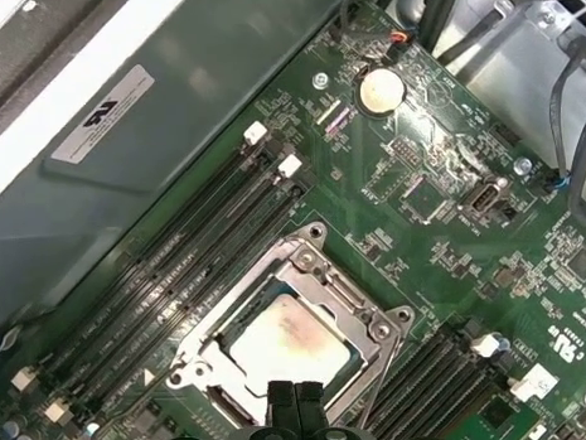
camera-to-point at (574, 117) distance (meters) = 0.249
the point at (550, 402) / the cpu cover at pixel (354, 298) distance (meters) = 0.104
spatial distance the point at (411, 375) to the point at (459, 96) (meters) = 0.130
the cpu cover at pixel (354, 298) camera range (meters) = 0.225
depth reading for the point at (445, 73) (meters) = 0.233
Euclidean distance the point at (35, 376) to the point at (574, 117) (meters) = 0.279
